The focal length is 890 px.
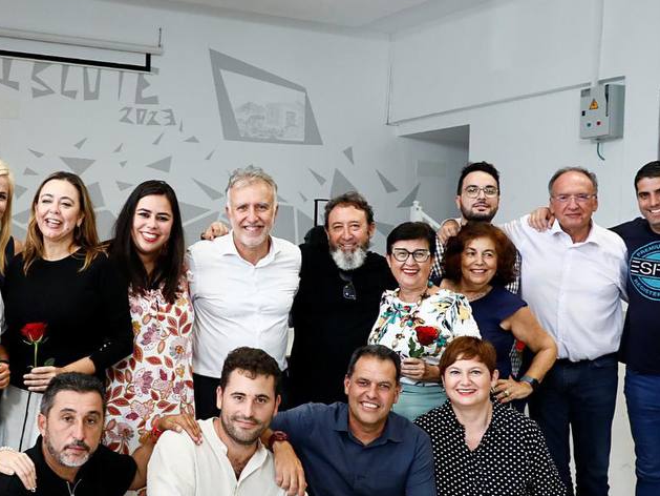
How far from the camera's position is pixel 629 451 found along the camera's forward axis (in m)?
4.73

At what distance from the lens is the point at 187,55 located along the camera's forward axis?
7286 mm

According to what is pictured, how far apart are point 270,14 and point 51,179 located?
17.1 ft

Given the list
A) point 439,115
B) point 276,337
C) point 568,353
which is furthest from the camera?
point 439,115

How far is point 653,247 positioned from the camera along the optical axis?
374 cm

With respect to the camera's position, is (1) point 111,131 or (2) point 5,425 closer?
(2) point 5,425

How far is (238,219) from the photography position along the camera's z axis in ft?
9.82

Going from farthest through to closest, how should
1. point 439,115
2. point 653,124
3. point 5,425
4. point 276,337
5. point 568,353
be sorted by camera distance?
point 439,115 → point 653,124 → point 568,353 → point 276,337 → point 5,425

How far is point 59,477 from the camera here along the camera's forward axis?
7.36 ft

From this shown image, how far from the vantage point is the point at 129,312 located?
2.73m

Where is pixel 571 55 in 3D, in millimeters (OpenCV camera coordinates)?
(1701, -1376, 6672)

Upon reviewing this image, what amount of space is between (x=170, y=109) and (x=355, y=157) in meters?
1.84

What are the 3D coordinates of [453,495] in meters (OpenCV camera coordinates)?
(0.39, 0.79, 2.92)

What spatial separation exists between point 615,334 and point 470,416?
103 centimetres

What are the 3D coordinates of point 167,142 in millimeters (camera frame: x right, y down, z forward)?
(-1331, -863, 7167)

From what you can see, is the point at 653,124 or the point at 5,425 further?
the point at 653,124

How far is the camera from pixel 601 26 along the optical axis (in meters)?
6.45

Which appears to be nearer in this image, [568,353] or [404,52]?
[568,353]

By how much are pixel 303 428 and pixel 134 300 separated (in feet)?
2.22

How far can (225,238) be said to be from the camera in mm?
3141

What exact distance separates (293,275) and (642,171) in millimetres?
1530

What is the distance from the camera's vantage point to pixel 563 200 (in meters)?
3.67

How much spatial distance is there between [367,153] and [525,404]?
4.99m
